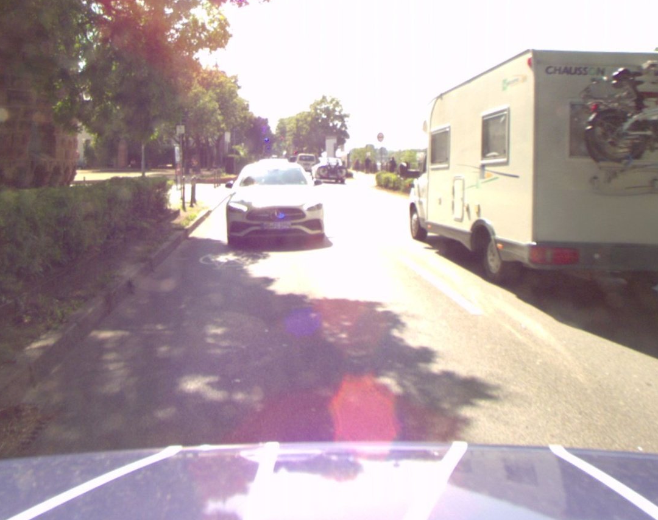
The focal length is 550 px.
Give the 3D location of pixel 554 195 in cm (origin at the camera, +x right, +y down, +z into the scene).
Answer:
(199, -61, 521)

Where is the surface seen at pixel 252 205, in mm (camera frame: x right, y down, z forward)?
(-1421, -989, 9843)

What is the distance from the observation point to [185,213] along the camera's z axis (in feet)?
48.5

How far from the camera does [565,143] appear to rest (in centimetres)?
495

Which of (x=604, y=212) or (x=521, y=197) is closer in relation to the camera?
(x=604, y=212)

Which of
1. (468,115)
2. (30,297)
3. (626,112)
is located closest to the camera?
(626,112)

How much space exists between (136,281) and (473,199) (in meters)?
4.39

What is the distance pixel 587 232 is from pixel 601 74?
133 cm

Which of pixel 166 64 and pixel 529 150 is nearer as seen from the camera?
pixel 529 150

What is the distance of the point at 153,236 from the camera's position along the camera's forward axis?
10.1 m

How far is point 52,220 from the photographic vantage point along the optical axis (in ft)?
18.7

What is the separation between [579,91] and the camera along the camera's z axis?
470 cm

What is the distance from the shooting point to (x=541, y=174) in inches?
212

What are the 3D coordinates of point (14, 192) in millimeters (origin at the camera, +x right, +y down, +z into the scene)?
(-9513, -1982, 15662)

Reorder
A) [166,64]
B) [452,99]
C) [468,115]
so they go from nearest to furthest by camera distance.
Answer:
1. [468,115]
2. [452,99]
3. [166,64]

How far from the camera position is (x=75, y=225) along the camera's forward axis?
244 inches

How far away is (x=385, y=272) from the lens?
8.22 meters

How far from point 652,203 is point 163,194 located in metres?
9.74

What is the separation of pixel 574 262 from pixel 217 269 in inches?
202

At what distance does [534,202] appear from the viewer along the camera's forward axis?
18.2ft

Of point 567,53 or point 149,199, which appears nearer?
point 567,53

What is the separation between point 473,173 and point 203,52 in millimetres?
8268

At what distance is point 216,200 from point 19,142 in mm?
7293
